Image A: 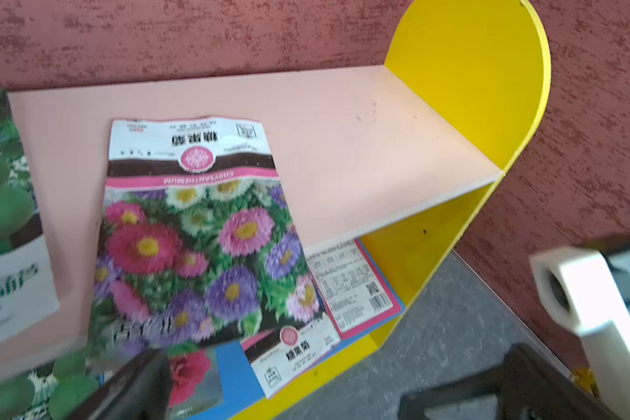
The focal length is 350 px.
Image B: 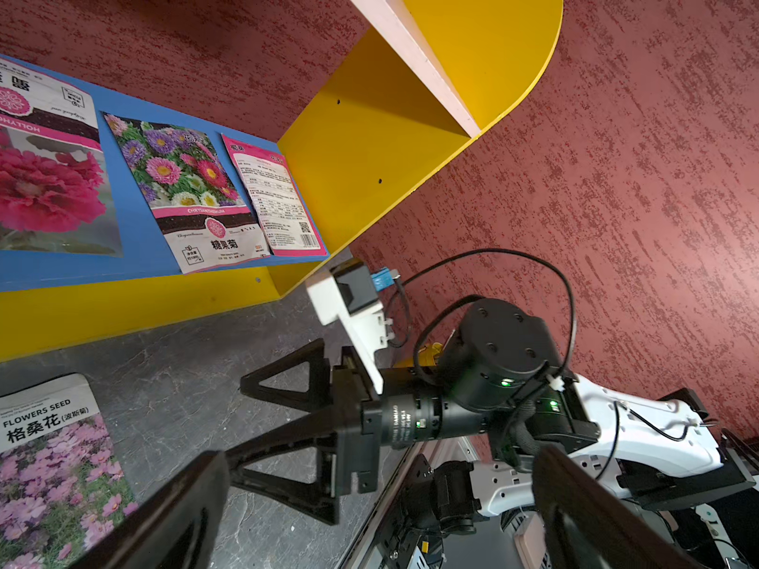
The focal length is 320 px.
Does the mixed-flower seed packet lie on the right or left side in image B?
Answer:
left
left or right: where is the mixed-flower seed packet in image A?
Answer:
left
